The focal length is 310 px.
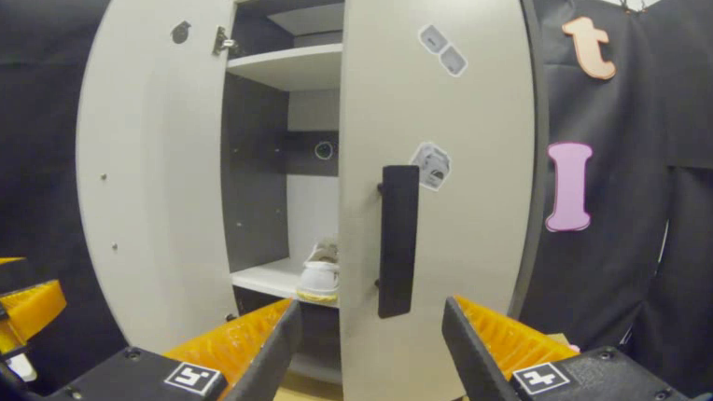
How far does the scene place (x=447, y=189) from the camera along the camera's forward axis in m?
0.304

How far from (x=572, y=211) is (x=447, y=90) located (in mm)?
812

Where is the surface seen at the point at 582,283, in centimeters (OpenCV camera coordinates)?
(79.4, 34.5, 79.7)

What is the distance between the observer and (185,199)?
1.337 ft

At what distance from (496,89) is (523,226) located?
0.656 ft

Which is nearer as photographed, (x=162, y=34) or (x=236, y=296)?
(x=162, y=34)

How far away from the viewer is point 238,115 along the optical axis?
51.8cm

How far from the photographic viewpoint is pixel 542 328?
0.856m

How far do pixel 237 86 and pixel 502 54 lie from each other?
0.459m

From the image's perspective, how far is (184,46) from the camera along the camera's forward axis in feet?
1.127

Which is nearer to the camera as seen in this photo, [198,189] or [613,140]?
[198,189]

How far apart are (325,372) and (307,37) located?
87.0cm

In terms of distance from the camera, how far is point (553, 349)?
3.22 inches

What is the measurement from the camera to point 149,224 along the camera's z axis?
0.344m

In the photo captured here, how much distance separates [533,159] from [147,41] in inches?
21.75

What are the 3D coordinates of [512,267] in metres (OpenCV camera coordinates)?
(0.211, 0.105, 0.358)

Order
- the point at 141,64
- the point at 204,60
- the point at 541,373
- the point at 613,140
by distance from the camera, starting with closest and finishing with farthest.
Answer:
the point at 541,373
the point at 141,64
the point at 204,60
the point at 613,140

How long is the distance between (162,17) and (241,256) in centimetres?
51.4

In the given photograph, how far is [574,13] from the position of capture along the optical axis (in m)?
0.655

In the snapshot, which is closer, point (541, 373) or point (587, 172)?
point (541, 373)

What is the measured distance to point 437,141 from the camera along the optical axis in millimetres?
291

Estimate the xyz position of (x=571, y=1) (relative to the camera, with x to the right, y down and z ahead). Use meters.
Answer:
(0.800, -0.837, 0.642)

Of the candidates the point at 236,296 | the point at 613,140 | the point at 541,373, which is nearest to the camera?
the point at 541,373
